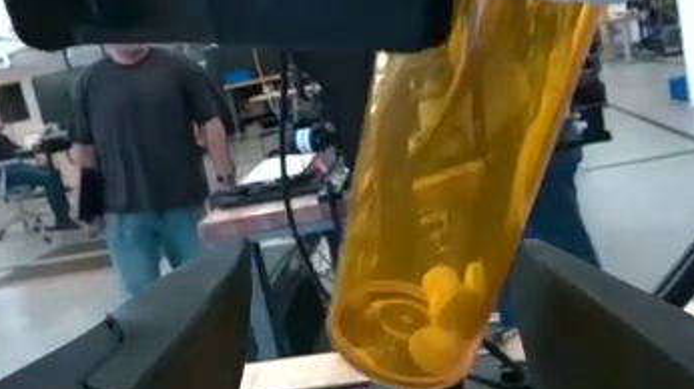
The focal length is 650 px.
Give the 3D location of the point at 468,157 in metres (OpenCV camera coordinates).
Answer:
(0.018, -0.006, 0.096)

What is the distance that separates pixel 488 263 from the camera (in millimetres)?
105

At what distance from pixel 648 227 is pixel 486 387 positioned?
2.864 metres

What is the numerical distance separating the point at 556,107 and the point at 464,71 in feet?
0.047

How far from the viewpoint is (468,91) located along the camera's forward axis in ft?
0.302

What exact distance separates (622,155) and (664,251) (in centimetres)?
158.2

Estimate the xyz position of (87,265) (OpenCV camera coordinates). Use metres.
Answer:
(-1.878, 0.511, 4.688)

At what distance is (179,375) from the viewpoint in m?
0.069

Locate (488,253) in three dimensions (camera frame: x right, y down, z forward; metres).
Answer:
(0.022, 0.009, 0.104)

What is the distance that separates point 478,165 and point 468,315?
0.027m

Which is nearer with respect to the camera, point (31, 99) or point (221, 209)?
point (221, 209)

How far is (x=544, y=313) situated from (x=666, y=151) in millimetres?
4573

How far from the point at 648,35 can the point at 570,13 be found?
213.00 inches

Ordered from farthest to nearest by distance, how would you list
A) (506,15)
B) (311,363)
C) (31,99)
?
1. (31,99)
2. (311,363)
3. (506,15)

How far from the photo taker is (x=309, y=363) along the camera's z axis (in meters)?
0.756

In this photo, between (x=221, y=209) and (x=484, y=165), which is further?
(x=221, y=209)

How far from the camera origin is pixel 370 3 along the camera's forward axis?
85 millimetres

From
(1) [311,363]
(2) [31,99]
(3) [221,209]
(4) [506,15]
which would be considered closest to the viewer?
(4) [506,15]

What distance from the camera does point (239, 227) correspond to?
1.739 metres

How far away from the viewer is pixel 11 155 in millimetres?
4567

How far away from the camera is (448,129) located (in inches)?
3.75

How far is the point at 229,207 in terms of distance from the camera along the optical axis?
185.6 cm
